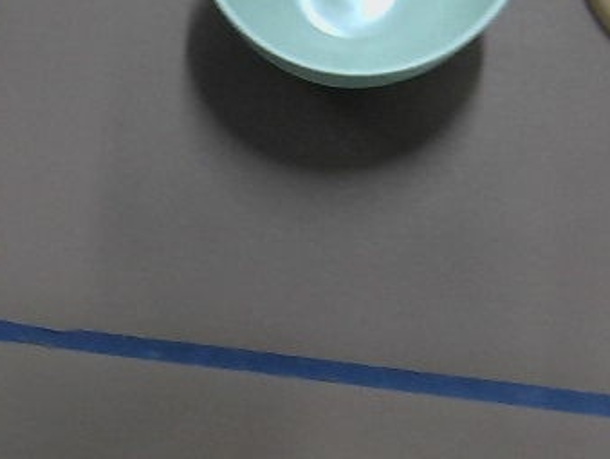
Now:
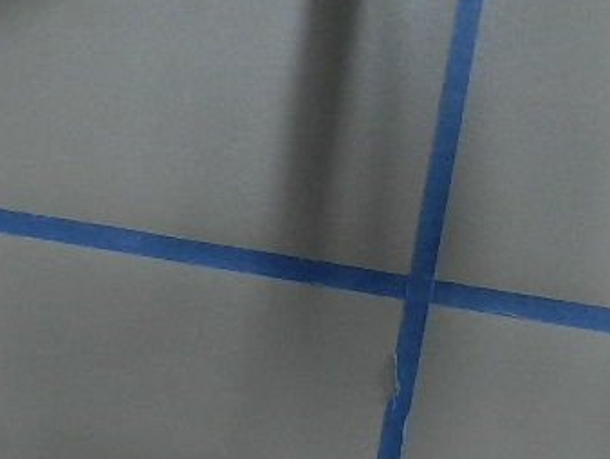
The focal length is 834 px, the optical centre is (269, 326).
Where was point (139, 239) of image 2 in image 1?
[543, 393]
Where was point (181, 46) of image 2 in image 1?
[569, 212]
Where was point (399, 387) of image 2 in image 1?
out of view
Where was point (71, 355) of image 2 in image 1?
out of view
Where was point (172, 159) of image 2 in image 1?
[568, 318]
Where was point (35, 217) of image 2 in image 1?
[441, 376]
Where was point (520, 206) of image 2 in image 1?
out of view
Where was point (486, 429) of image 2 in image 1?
out of view
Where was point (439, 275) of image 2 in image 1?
out of view
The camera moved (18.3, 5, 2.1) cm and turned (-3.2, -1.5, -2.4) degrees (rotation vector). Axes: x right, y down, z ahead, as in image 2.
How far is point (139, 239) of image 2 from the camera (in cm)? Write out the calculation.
In image 1: (543, 393)
Lens distortion: small
Without the rotation = (543, 393) rotated by (3.2, 1.5, 2.4) degrees = (564, 359)
Disparity in x = 564 - 139 = 425 px
Pixels from centre = 564 - 269 = 295 px
Depth = (focal length * move right - pixels from centre * move ahead) / disparity = (834 * 18.3 - 295 * 2.1) / 425 = (15262.2 - 619.5) / 425 = 14642.7 / 425 = 34.5 cm
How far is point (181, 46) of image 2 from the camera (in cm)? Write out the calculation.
In image 1: (569, 212)
Lens distortion: small
Without the rotation = (569, 212) rotated by (3.2, 1.5, 2.4) degrees = (602, 176)
Disparity in x = 602 - 181 = 421 px
Pixels from centre = 602 - 269 = 333 px
Depth = (focal length * move right - pixels from centre * move ahead) / disparity = (834 * 18.3 - 333 * 2.1) / 421 = (15262.2 - 699.3) / 421 = 14562.9 / 421 = 34.6 cm
